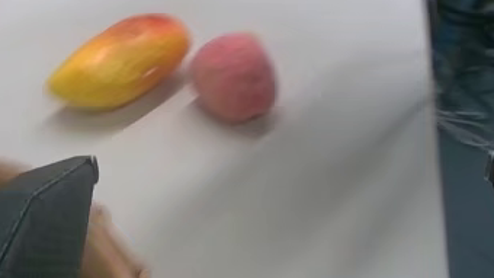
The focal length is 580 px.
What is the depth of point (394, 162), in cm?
39.1
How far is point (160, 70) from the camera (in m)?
0.42
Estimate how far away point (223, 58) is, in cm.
38.7
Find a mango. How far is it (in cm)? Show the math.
Location: (135, 53)
Edge pixels: (63, 100), (183, 25)
Size in pixels = √((183 - 63)² + (100 - 25)²) = 142 px
Real size ≈ 10.2 cm
Distance = focal length · real size / size in pixels = 580 · 10.2 / 142 = 41.7 cm
